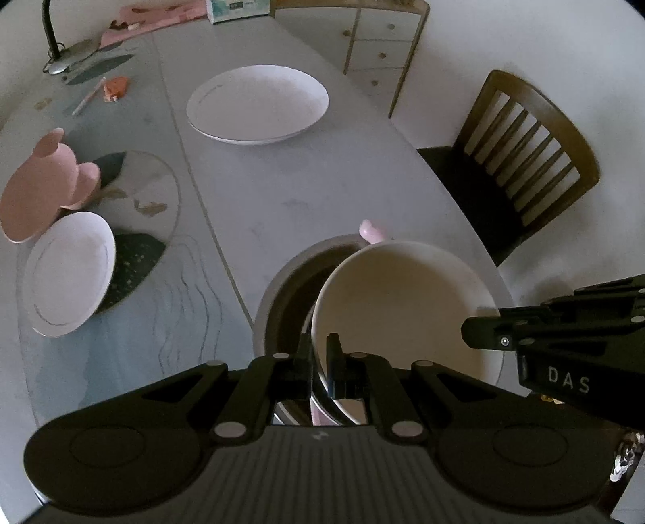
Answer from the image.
(1) Give me the range from the camera to the bench at column 281, row 181. (in cm)
Solution: 35.0 cm
(2) I want to know how far the chair at column 520, row 169 is from the camera. (in cm)
Solution: 77.4 cm
(3) I'm wondering how far the surface at column 161, row 155 is from the grey bowl at column 281, row 282. (in cm)
Solution: 27.0 cm
(4) Judging from the image, how far is the big plate at column 257, row 103 from the bench at column 281, row 181 in cm?
Solution: 17.4 cm
(5) Looking at this photo, what's the depth of the big plate at column 257, row 103 in cm?
Solution: 41.3 cm
(6) delta depth the surface at column 267, row 348 vs the white bowl at column 403, row 306 in cm?
Solution: 4.0 cm
(7) Work out how far the grey bowl at column 281, row 282 is from the camera's viewpoint. (in cm)
Solution: 24.3 cm
(8) I'm wondering how far the white bowl at column 403, row 306 is from the chair at column 520, row 169. (in cm)
Solution: 91.0 cm
